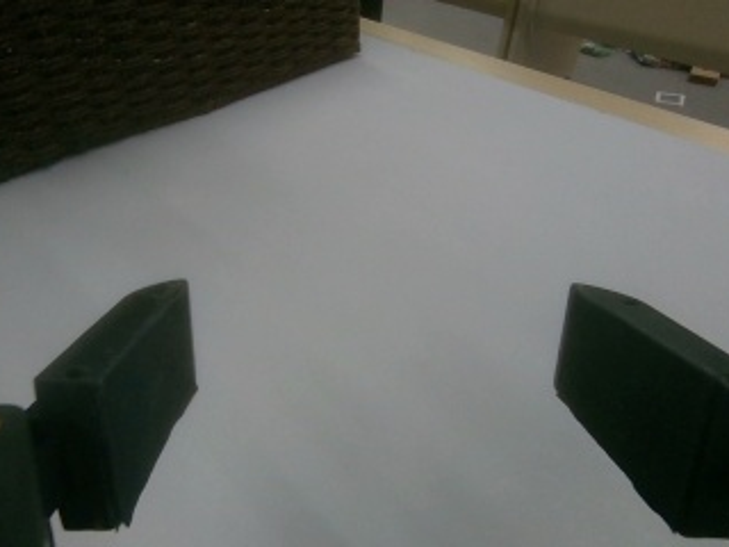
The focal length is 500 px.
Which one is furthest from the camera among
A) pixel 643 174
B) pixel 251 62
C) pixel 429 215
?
pixel 251 62

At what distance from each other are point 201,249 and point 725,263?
291 mm

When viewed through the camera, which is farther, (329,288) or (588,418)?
(329,288)

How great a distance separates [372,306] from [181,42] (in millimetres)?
258

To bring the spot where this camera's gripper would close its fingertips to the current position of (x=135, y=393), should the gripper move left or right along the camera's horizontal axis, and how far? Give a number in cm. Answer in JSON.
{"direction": "left", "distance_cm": 3.5}

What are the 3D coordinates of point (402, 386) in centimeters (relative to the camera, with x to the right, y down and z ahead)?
(1.6, 4.9, 21.7)

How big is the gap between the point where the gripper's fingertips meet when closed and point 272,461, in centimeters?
10.7

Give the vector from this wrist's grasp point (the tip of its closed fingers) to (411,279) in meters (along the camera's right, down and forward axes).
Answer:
(0.023, -0.004, 0.153)

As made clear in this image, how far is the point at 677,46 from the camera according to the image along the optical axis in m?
1.416

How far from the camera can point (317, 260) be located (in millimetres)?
273

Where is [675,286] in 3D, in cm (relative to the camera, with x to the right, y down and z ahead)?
(16.2, 0.7, 27.1)

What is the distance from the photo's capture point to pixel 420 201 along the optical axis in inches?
12.50

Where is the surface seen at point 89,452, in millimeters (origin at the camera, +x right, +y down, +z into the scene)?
(-37, 24, 64)

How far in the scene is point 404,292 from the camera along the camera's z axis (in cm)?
25.8

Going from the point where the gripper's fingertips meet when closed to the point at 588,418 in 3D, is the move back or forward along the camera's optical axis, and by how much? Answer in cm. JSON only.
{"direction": "back", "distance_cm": 2.3}

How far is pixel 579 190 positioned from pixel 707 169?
0.101 metres

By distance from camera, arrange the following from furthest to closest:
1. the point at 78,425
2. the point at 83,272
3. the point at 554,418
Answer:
the point at 83,272 > the point at 554,418 > the point at 78,425

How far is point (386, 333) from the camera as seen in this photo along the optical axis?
0.238 m

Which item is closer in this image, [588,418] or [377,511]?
[588,418]

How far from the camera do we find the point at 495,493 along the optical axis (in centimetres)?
18.6

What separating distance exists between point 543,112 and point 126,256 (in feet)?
1.105

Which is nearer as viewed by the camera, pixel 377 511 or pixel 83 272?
pixel 377 511

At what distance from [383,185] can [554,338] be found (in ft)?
0.481

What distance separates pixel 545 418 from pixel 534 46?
1.871m

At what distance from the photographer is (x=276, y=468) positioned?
7.37 inches

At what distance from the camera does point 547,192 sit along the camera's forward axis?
33.0cm

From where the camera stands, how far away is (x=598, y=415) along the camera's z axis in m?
0.087
